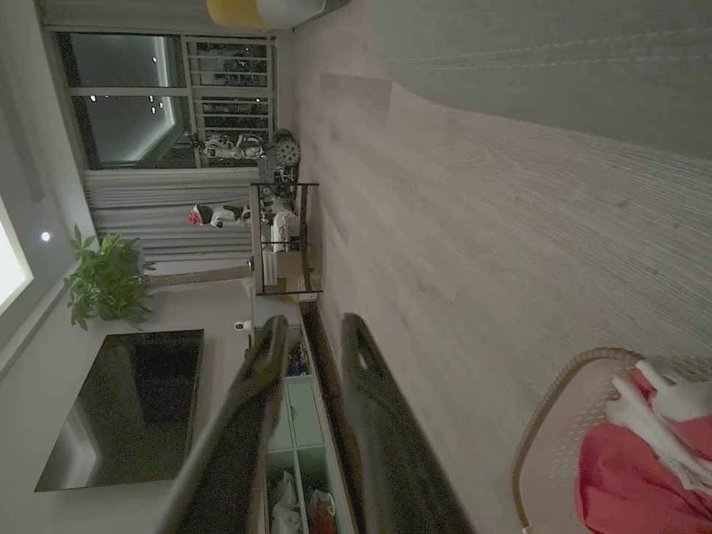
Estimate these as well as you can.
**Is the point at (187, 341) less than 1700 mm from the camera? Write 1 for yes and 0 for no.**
0

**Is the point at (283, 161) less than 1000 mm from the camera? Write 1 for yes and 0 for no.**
0

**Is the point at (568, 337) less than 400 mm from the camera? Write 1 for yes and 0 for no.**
0

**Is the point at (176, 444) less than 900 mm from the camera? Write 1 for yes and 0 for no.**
0

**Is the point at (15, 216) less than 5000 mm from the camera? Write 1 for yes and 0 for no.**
1

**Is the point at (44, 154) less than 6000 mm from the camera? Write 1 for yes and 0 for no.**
1

